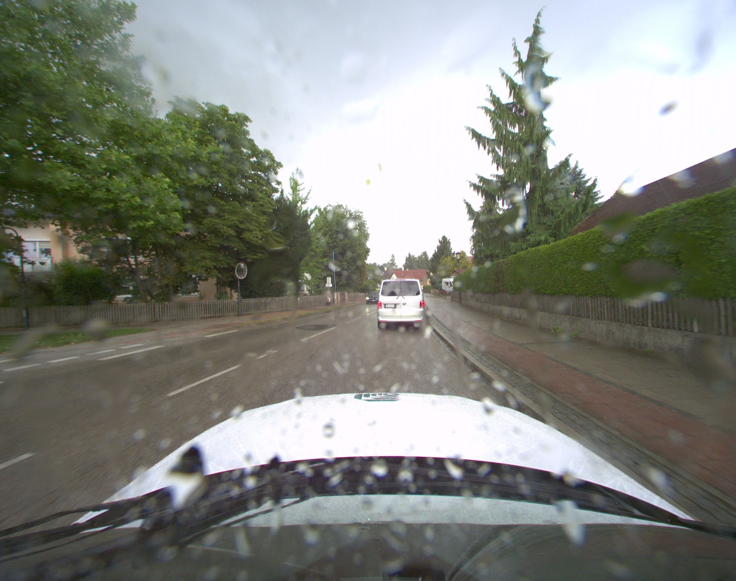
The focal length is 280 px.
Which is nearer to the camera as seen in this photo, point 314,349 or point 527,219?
point 314,349

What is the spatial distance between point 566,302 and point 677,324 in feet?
9.72

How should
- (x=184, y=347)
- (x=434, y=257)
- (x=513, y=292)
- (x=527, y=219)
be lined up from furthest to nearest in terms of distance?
(x=434, y=257), (x=527, y=219), (x=513, y=292), (x=184, y=347)

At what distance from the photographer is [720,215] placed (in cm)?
403

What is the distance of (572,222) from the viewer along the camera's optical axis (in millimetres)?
10510

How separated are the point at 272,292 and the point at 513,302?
47.0 feet

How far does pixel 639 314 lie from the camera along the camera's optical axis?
5.36 m

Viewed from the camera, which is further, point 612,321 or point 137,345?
point 137,345

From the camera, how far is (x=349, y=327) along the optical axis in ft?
37.0

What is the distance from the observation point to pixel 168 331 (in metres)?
10.8

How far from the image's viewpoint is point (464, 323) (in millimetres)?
10659

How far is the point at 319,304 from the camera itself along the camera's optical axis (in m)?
26.1

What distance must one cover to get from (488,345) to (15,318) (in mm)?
21149

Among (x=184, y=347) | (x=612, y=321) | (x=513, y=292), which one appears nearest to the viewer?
(x=612, y=321)

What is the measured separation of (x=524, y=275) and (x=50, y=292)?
73.2 feet

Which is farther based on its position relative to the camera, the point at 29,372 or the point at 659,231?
the point at 29,372

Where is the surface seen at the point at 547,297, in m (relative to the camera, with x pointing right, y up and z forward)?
(5.39, -0.26, 8.51)

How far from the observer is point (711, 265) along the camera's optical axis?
163 inches

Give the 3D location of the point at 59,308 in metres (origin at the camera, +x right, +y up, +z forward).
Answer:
(-15.18, -0.93, 13.34)

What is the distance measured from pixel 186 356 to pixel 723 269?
10.1m

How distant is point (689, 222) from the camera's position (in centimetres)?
442

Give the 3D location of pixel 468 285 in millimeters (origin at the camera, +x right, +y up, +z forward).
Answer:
(6446, 223, 18608)

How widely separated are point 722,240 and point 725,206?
49cm
